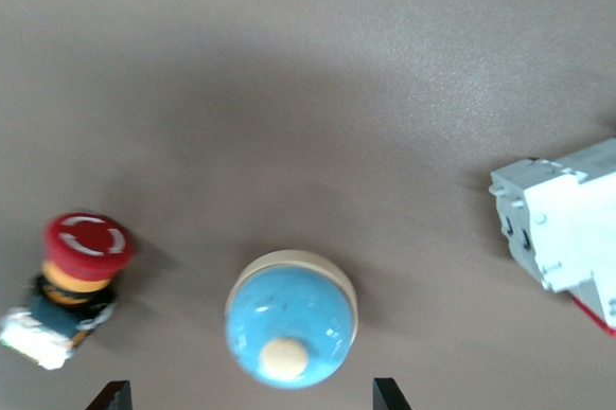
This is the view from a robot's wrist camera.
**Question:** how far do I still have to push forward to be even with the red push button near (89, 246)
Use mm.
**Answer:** 29 mm

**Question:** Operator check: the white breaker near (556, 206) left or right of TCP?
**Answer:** right

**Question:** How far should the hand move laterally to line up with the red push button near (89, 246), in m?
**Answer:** left by 0.075 m

